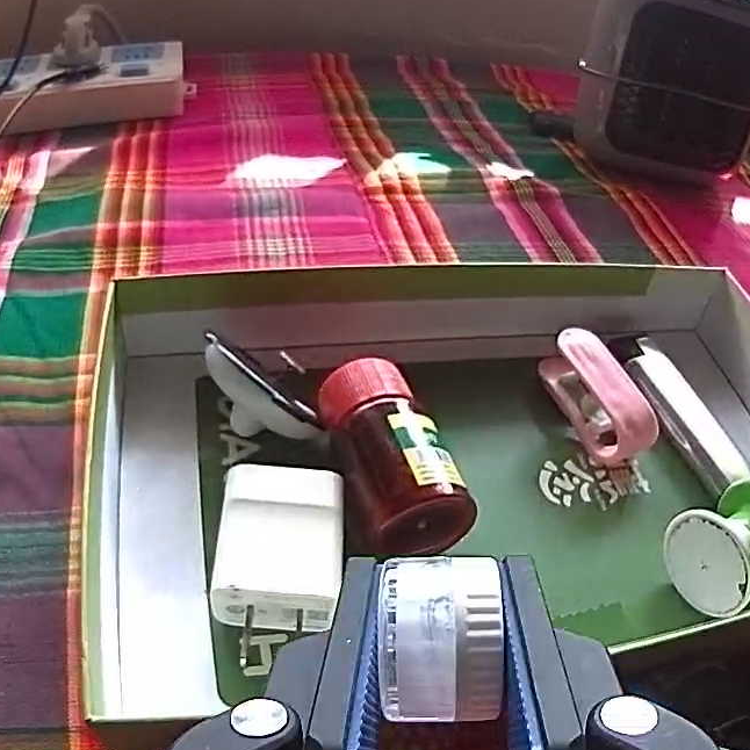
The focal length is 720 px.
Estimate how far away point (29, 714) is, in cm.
14.8
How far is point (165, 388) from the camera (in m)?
0.232
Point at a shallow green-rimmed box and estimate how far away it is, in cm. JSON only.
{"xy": [153, 646], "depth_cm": 16.8}
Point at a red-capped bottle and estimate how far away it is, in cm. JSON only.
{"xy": [411, 504], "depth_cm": 18.1}
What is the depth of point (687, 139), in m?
0.398
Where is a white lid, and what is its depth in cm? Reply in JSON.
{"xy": [708, 550], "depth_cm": 19.3}
